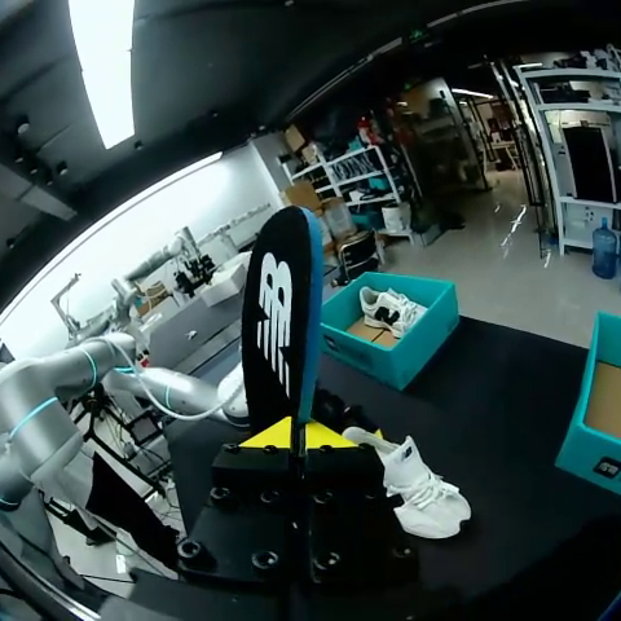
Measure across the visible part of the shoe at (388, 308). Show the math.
Actual size: about 11.9 cm
Edge pixels: (380, 327), (396, 292)
Size in pixels = sqrt((396 - 380)^2 + (327 - 292)^2) = 38 px
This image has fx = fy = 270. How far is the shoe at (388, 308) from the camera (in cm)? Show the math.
Distance from the camera = focal length * actual size / size in pixels = 270 * 11.9 / 38 = 84.6 cm
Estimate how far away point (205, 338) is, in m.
1.570
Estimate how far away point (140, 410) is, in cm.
183.2
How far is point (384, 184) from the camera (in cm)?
311.5
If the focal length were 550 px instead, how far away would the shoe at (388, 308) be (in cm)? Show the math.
Distance from the camera = focal length * actual size / size in pixels = 550 * 11.9 / 38 = 172.2 cm
